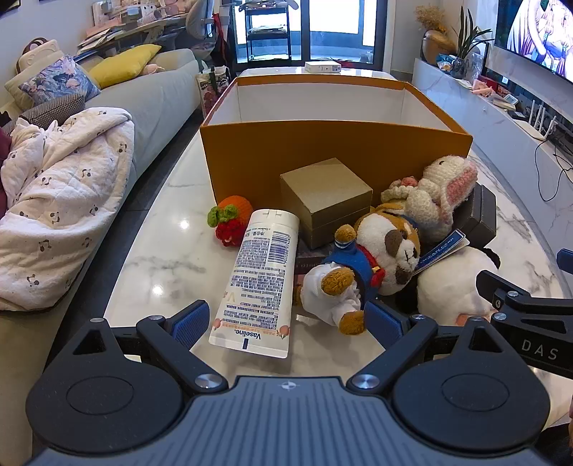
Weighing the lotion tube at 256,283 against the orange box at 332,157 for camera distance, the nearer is the lotion tube.
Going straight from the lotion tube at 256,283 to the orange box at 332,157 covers 14.6 cm.
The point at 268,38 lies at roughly 200.6 cm from the camera.
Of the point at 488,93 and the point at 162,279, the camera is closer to the point at 162,279.
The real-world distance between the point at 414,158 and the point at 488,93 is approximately 166.8 cm.
